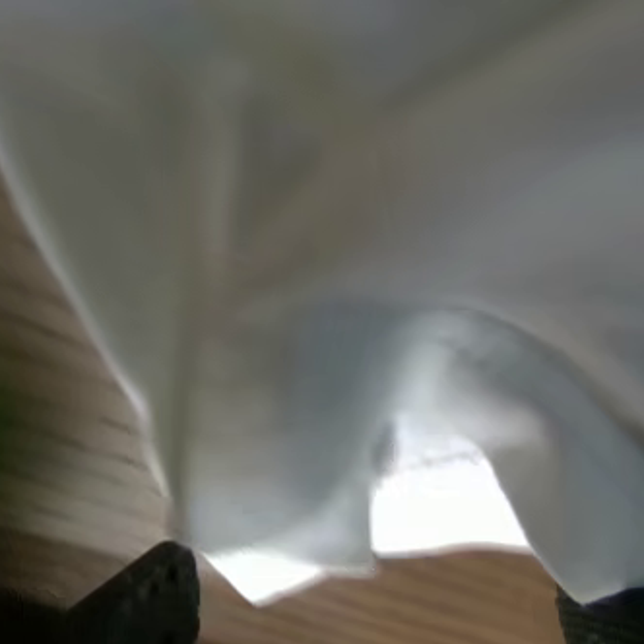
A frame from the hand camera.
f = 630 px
Forward distance along the approach axis, fingertips to the white garment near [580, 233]?
1.5cm
Looking at the gripper, is the white garment off to its left or its right?
right
